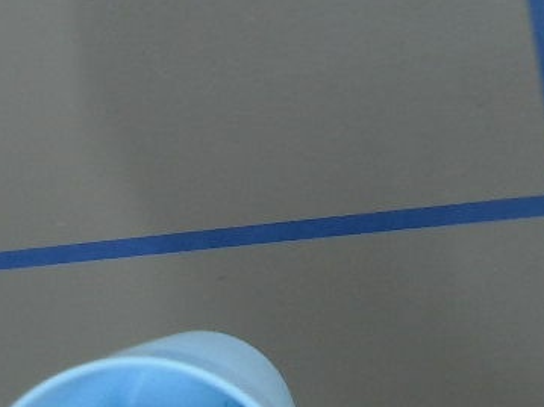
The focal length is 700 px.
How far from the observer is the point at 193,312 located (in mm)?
374

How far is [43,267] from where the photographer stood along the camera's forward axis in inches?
15.30

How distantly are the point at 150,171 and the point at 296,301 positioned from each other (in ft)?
0.338

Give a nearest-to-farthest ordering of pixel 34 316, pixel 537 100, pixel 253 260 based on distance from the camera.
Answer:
pixel 537 100 → pixel 253 260 → pixel 34 316

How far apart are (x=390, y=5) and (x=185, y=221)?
0.507ft

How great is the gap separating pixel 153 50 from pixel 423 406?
228 millimetres

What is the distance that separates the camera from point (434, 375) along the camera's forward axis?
1.159ft

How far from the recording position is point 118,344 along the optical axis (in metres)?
0.383

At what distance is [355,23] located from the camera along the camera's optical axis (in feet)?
1.151

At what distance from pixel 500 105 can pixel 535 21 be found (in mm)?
44

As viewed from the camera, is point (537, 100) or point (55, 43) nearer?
point (537, 100)

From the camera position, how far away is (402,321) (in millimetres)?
355

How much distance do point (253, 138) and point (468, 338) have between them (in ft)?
0.475

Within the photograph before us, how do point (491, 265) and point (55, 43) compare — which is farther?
point (55, 43)

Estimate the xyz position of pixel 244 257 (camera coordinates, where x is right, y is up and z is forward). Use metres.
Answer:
(-0.014, -0.028, 0.368)

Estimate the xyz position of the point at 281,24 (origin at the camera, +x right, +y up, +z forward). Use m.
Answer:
(0.005, 0.093, 0.358)

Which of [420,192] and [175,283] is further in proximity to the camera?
[175,283]

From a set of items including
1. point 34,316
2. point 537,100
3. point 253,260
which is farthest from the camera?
point 34,316

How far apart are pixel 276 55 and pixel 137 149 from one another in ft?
0.298

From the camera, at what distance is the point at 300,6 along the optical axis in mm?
355

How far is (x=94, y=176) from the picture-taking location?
0.380m

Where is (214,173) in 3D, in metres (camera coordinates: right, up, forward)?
(-0.030, 0.016, 0.368)

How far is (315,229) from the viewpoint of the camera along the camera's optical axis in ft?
1.179
